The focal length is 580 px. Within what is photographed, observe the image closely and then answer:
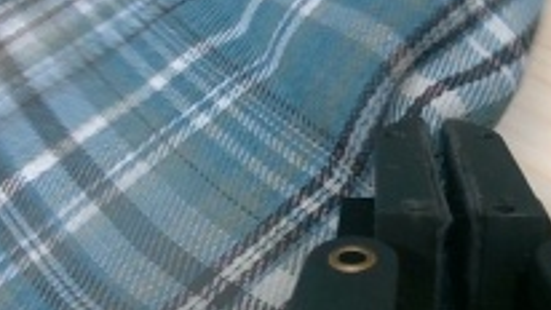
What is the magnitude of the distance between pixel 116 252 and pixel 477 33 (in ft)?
0.295

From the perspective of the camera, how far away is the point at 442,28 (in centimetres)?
12.7

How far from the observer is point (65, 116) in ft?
0.455

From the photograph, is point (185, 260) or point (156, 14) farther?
point (156, 14)

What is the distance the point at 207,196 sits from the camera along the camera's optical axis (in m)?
0.120

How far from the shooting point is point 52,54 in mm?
150

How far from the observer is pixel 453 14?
0.427ft

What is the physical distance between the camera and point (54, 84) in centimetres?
14.5

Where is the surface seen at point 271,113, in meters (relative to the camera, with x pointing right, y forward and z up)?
(0.000, 0.125, 0.009)

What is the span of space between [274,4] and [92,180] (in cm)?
5.8

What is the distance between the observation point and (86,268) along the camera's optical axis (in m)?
0.115

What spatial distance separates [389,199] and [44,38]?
10.8 cm

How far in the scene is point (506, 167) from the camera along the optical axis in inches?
3.28

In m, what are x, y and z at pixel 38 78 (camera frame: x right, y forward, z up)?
(-0.054, 0.147, 0.018)

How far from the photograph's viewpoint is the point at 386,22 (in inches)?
4.86

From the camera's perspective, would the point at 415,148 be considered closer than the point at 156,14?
Yes

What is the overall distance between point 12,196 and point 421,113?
0.084 meters

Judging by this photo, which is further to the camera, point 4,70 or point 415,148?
point 4,70

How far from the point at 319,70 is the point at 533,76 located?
6.5cm

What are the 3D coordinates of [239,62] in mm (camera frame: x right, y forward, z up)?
(-8, 137, 21)
